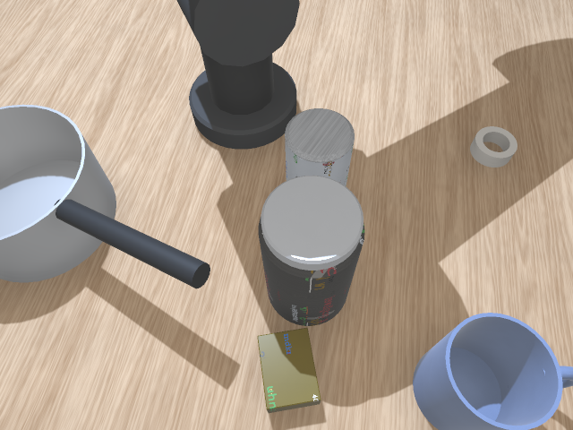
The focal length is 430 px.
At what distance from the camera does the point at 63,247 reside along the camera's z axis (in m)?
0.440

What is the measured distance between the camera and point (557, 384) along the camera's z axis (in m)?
0.310

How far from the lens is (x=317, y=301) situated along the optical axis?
368 mm

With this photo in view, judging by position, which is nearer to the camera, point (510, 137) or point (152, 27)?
point (510, 137)

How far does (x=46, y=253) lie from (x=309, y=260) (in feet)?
0.930

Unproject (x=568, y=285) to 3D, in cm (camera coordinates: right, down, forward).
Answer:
(29.5, 7.4, 45.3)

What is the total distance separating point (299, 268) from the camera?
317 millimetres

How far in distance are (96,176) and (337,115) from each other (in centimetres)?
25.9

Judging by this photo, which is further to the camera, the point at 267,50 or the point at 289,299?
the point at 267,50

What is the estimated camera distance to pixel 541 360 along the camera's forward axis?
0.331 metres

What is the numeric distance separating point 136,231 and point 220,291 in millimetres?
123

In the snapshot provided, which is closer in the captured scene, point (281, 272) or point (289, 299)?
point (281, 272)

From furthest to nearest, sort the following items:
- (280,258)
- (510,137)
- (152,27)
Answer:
(152,27), (510,137), (280,258)

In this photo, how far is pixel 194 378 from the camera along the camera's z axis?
0.413 metres

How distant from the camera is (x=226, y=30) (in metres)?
0.407

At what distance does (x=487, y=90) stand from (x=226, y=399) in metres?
0.515

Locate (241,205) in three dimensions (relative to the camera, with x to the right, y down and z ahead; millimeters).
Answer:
(-53, -11, 510)

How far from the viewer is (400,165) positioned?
0.535 metres

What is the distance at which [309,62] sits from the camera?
24.87 inches

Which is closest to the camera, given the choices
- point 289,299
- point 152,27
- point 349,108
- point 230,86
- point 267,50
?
point 289,299

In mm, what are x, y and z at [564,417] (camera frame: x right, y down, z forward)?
(251, 183, 391)

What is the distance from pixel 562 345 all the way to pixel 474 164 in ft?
0.733

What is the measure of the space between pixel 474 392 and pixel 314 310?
0.168 m
